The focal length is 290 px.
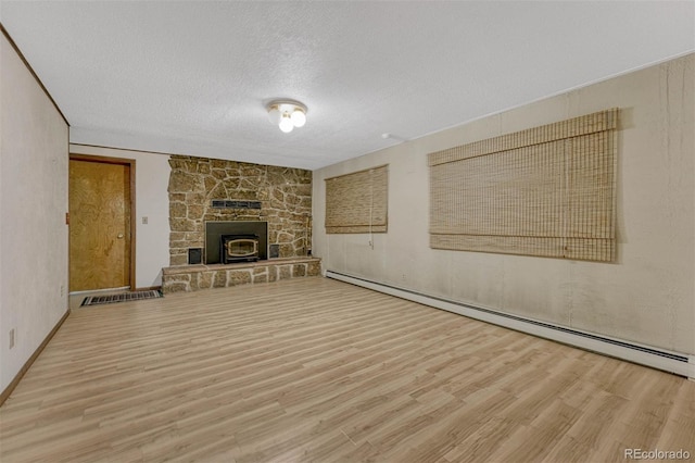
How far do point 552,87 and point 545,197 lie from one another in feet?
3.44

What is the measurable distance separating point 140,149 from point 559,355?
6422 mm

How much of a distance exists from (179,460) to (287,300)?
121 inches

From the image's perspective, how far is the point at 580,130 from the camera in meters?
2.78

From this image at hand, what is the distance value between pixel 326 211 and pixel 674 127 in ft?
17.3

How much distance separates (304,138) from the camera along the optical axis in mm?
4449

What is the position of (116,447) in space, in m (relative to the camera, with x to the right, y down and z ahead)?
(-1.17, 1.10, 1.50)

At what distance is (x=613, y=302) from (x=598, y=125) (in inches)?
63.0

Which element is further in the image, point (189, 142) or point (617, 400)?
point (189, 142)

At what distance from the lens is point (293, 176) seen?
6.84 meters

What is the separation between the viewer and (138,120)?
3645 mm

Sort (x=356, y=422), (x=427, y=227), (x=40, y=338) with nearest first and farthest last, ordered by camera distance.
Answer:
1. (x=356, y=422)
2. (x=40, y=338)
3. (x=427, y=227)

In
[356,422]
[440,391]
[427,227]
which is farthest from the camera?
[427,227]

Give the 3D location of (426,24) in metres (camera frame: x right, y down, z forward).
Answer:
(0.51, -1.34, 1.91)

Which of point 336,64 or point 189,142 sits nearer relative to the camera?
point 336,64

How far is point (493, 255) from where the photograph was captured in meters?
3.55

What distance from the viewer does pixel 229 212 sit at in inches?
235

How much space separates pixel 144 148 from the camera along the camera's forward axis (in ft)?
16.3

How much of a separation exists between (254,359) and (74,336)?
2068 millimetres

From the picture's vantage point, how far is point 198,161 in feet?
18.5

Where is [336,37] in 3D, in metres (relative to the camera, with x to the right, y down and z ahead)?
(-0.08, -1.34, 2.03)

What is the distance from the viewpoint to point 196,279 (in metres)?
5.11

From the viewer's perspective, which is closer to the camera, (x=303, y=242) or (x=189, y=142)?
(x=189, y=142)
